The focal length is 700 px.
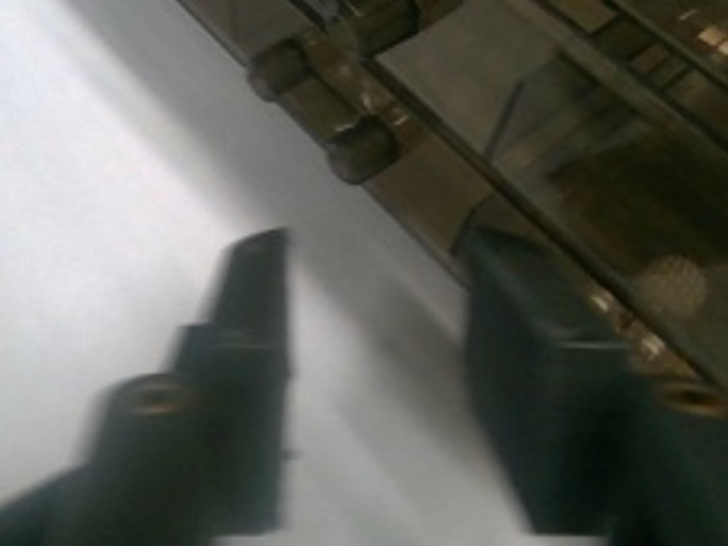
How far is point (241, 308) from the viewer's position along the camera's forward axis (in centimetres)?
8.3

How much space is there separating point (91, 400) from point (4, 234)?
40mm

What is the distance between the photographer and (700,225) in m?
0.088

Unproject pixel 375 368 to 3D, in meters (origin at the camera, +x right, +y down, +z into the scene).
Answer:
(0.002, 0.018, 0.130)

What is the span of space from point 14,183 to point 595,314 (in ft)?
0.386

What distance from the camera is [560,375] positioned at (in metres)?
0.074

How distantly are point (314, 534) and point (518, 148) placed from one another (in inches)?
2.78

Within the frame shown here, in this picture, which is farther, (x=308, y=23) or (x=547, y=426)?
(x=308, y=23)

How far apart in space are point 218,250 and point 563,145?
71 mm

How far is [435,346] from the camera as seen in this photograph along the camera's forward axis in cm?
13.4

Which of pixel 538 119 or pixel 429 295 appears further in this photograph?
pixel 429 295

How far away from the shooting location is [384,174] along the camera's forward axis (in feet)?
0.443

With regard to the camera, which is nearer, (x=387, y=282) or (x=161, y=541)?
(x=161, y=541)

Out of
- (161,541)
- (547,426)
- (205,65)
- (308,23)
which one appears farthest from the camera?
(205,65)

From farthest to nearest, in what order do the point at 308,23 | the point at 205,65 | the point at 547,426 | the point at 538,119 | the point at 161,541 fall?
the point at 205,65
the point at 308,23
the point at 538,119
the point at 547,426
the point at 161,541

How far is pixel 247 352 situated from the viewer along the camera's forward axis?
0.075 meters

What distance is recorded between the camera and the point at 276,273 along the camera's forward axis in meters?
0.091

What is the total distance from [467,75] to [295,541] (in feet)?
0.261

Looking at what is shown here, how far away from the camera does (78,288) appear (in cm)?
13.1

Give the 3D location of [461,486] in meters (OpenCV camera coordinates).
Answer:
(0.017, 0.037, 0.123)

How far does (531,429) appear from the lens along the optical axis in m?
0.079

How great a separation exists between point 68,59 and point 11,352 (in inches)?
2.81

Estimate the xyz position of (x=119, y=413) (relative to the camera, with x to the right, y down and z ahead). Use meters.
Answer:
(-0.024, 0.013, 0.065)
